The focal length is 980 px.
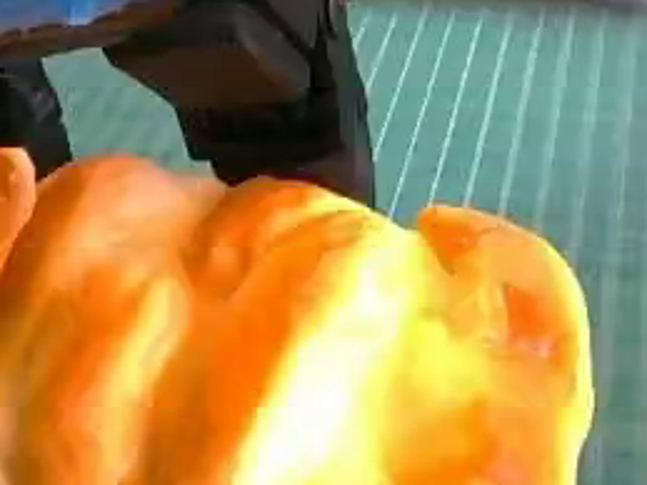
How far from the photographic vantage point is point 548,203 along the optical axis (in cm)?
28.7

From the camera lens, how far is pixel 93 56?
1.167 ft

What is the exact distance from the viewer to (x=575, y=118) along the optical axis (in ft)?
1.027

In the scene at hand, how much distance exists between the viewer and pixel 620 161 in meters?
0.298

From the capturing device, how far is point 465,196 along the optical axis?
0.956 ft

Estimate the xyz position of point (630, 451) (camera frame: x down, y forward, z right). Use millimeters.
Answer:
(45, 230, 66)

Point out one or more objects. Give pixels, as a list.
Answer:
- croissant (253, 418)

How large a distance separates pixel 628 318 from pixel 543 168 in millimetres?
59

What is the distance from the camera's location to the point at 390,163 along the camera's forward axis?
303mm

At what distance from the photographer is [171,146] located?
316 mm

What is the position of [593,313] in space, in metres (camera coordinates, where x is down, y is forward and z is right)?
(0.017, 0.258, 0.066)

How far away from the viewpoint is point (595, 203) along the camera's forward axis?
286 millimetres
